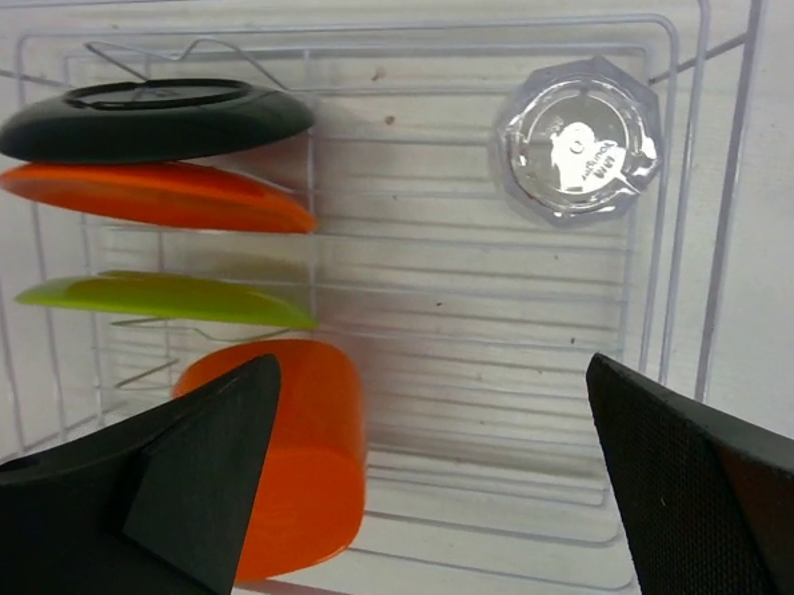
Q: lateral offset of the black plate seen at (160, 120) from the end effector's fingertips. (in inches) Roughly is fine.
Left 5 in

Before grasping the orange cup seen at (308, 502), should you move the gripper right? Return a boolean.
False

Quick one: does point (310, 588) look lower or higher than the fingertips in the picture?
Lower

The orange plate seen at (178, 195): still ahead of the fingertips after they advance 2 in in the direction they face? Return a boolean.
True

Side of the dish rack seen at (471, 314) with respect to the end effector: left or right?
Right

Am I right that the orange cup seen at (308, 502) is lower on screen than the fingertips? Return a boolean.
True

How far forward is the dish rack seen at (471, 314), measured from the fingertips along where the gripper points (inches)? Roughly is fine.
~5 in

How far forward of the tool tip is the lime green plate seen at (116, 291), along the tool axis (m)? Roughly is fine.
~0.06 m

